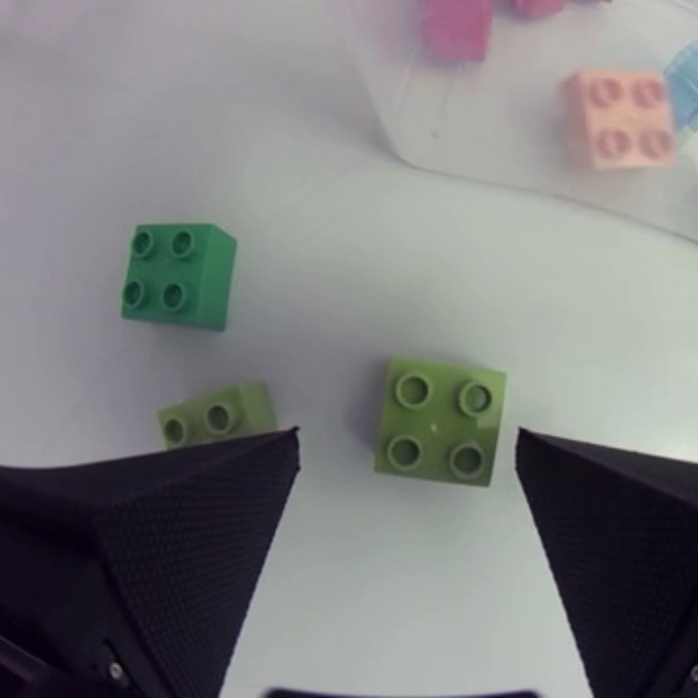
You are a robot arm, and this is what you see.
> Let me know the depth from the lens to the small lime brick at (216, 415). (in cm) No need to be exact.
About 12 centimeters.
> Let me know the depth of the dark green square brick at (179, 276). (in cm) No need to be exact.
About 12 centimeters.
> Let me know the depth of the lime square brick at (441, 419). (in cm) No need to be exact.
About 11 centimeters.
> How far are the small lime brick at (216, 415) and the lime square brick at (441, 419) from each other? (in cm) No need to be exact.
About 6 centimeters.
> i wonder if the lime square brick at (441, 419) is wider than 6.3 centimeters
No.
